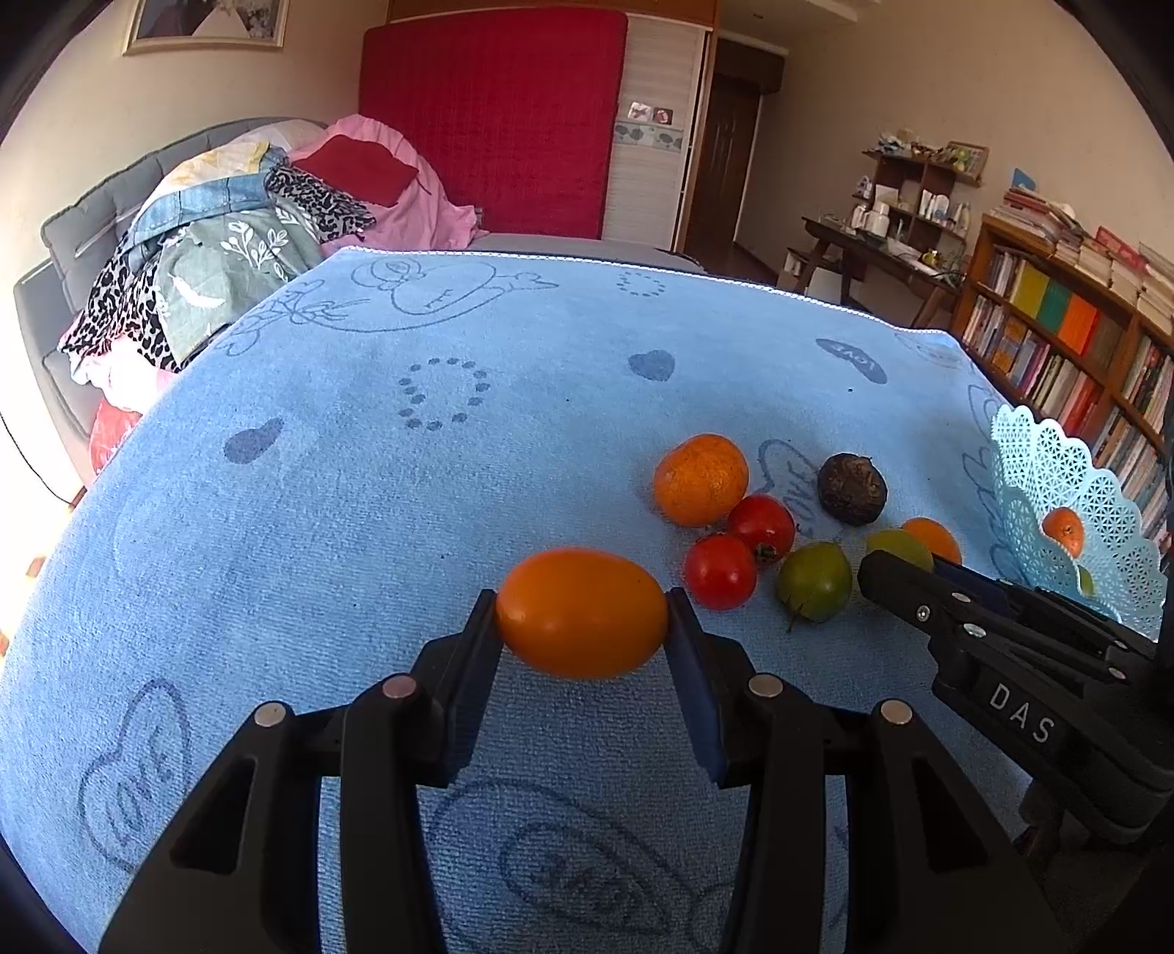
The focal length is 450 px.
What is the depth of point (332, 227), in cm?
84.2
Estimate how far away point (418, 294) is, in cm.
31.2
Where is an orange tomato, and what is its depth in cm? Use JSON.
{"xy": [577, 614], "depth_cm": 10.0}
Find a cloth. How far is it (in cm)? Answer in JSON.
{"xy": [405, 425], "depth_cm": 20.6}
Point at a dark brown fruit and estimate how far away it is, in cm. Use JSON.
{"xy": [853, 492], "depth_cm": 18.9}
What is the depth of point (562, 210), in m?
2.547
